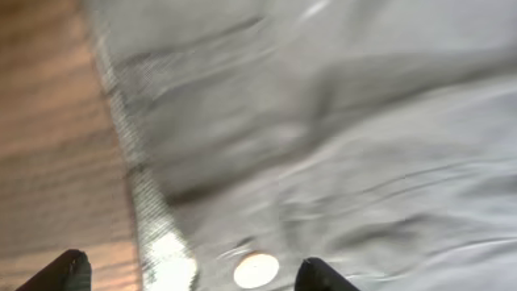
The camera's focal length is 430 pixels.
Gripper needs to go left or right to reach the pale button near (x=254, y=273)? -> right
Along the gripper's forward direction, how far do the fingertips have left to the pale button near (x=254, y=273) (mm)? Leave out the unit. -> 66
